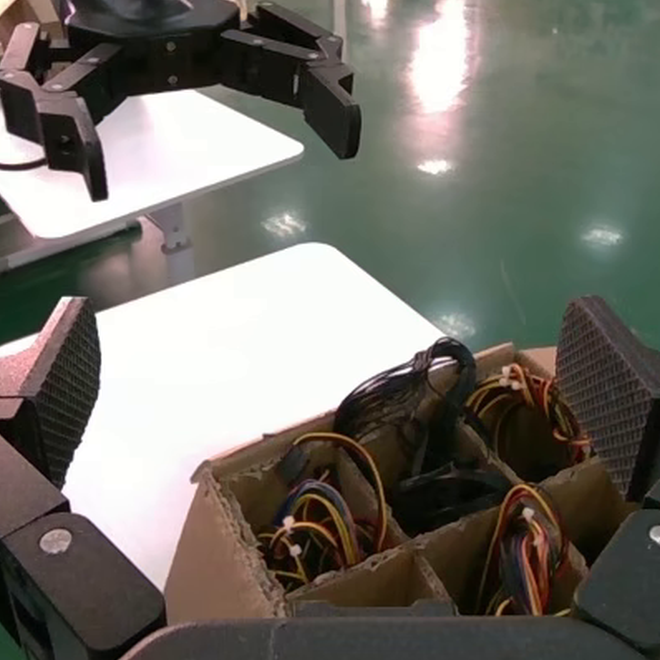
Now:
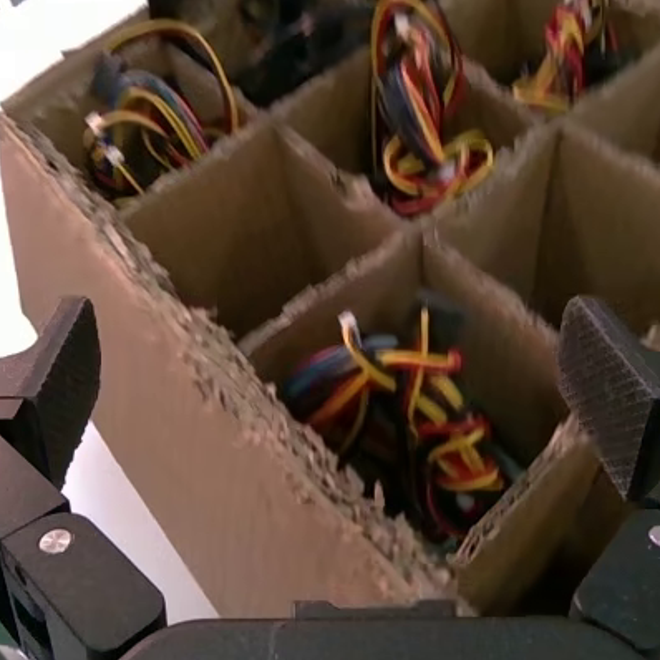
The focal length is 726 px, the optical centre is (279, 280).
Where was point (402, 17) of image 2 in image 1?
[529, 508]
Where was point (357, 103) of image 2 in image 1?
[477, 544]
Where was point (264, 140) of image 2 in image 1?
[403, 560]
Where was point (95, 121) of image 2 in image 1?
[289, 523]
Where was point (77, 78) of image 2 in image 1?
[268, 458]
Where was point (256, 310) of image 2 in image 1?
out of view
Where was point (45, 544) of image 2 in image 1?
on the gripper
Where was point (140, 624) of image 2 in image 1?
on the gripper
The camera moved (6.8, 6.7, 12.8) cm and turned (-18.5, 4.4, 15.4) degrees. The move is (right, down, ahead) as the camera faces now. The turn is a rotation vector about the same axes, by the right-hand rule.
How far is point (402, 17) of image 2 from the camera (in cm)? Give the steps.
Same point in image 1: (529, 508)
Lens distortion: small
Corrected for the turn = (529, 508) rotated by (18.5, -4.4, -15.4) degrees = (479, 204)
Parallax in y = 204 - 17 = 187 px
Pixels from centre = 204 - 280 = -76 px
Depth = (focal length · move down - pixels from centre · move ahead) / parallax = (726 · 6.7 - (-76) · 12.8) / 187 = (4864.2 - (-972.8)) / 187 = 5837 / 187 = 31.2 cm
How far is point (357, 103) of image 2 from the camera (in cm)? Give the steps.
Same point in image 1: (477, 544)
Lens distortion: small
Corrected for the turn = (477, 544) rotated by (18.5, -4.4, -15.4) degrees = (438, 249)
Parallax in y = 249 - 103 = 146 px
Pixels from centre = 249 - 280 = -31 px
Depth = (focal length · move down - pixels from centre · move ahead) / parallax = (726 · 6.7 - (-31) · 12.8) / 146 = (4864.2 - (-396.8)) / 146 = 5261 / 146 = 36.0 cm
